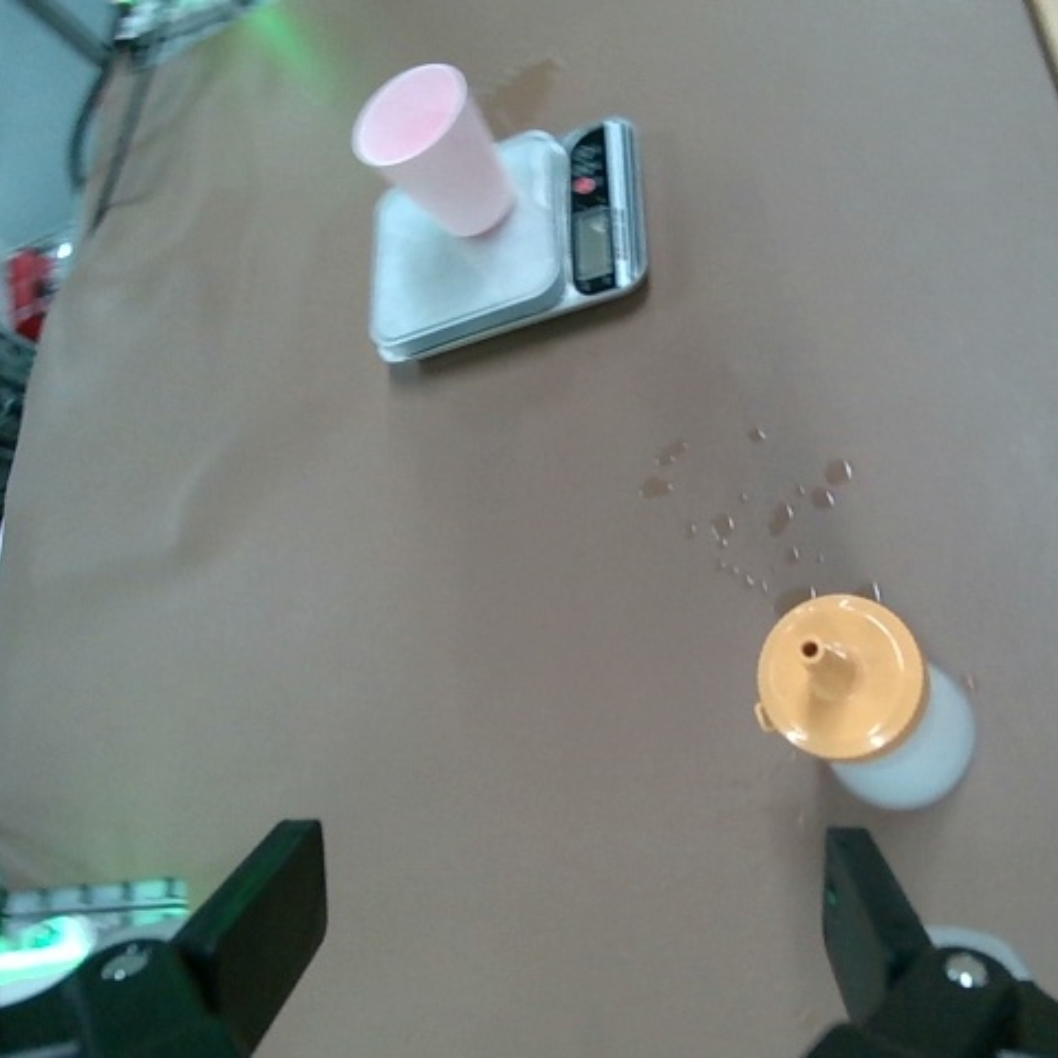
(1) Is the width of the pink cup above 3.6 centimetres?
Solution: yep
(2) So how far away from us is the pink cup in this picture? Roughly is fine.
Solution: 51 centimetres
